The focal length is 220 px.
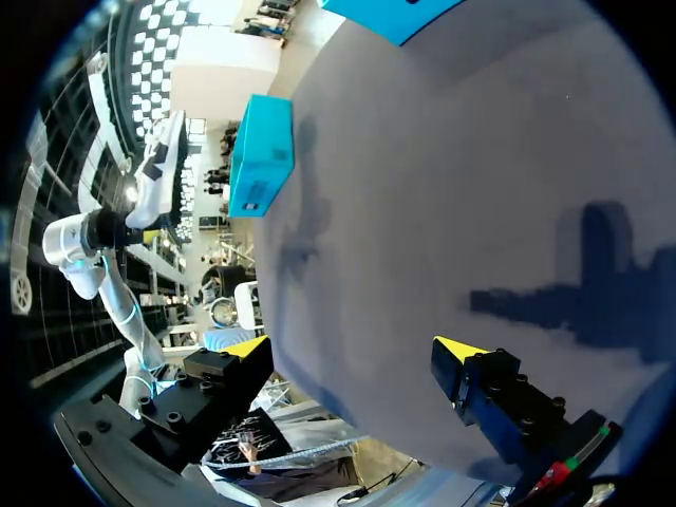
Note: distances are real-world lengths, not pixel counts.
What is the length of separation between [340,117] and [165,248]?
831.6 cm

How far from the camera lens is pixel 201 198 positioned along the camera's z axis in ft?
19.106

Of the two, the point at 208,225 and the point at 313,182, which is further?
the point at 208,225

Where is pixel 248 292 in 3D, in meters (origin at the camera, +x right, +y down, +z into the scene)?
(-0.959, 0.300, 1.884)

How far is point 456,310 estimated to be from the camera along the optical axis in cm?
20.9

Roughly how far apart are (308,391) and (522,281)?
2.004 feet

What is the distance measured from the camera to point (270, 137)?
1.698 ft

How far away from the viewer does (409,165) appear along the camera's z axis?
0.816ft

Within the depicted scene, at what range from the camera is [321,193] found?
42.6 cm

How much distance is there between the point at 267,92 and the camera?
12.986 ft

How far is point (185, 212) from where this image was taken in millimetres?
5750

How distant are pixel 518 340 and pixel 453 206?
5.82 inches

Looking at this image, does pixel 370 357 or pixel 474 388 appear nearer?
pixel 474 388

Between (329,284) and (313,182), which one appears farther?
(313,182)

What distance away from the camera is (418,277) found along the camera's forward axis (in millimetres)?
250

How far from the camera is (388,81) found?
256mm

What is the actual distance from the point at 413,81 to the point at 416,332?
0.330m

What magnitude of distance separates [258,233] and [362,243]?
72.0 cm

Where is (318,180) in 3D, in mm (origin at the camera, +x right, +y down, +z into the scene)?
(-70, -164, 435)

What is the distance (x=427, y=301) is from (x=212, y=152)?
7.493 meters

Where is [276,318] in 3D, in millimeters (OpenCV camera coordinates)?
(-276, 213, 752)

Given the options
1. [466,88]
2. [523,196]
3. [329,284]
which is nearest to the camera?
[523,196]

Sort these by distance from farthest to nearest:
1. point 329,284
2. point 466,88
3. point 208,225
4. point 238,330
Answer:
point 208,225 → point 238,330 → point 329,284 → point 466,88
